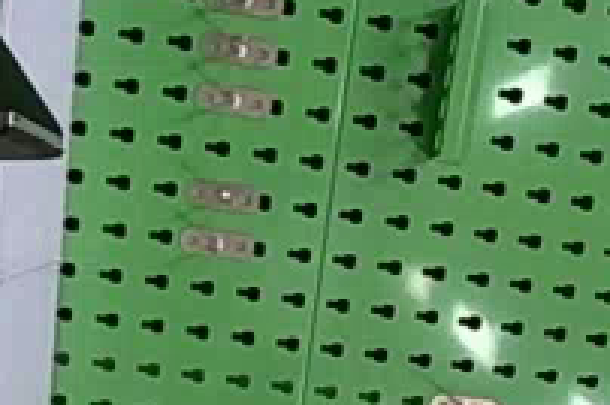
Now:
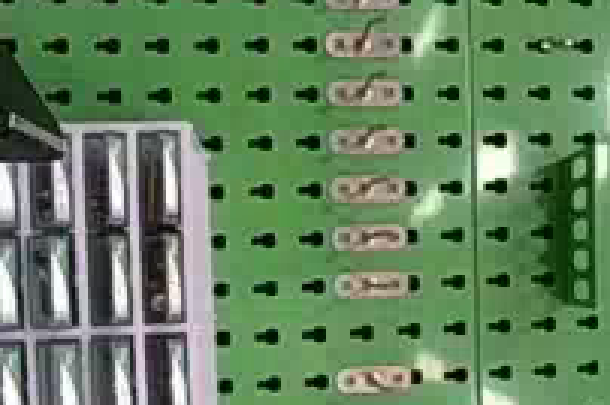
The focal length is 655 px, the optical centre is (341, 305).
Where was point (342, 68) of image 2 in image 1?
out of view
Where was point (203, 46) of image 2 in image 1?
out of view
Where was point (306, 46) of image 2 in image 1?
out of view
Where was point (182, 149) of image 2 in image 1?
out of view
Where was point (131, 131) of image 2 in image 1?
out of view
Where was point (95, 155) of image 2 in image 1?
out of view
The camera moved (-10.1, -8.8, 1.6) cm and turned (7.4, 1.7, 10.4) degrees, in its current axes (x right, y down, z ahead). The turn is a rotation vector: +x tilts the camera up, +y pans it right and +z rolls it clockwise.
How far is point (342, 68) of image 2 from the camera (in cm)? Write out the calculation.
In image 1: out of view, so can't triangulate
Estimated depth ≈ 74.2 cm
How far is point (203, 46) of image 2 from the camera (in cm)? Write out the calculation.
In image 1: out of view, so can't triangulate
Estimated depth ≈ 75.2 cm
